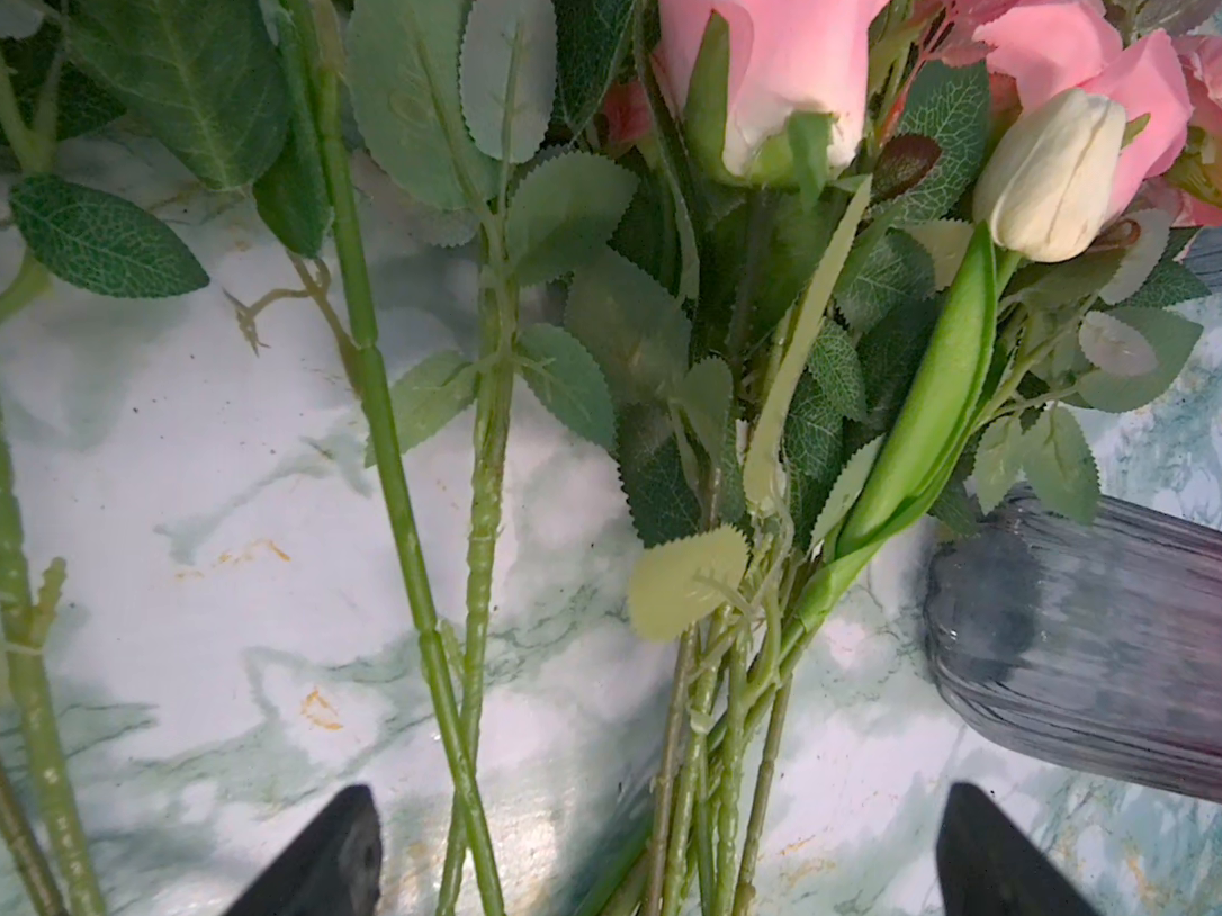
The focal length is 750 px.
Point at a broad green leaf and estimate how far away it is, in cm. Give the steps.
Pixel: (95, 238)
Edge pixels: (92, 292), (121, 198)
Size in the image = √((121 − 92)² + (292 − 198)²) = 98 px
Actual size ≈ 1.8 cm
Depth = focal length × actual size ÷ size in the image = 750 × 1.8 ÷ 98 = 13.8 cm
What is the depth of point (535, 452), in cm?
22.0
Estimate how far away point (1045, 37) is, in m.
0.22
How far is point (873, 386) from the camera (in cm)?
23.1
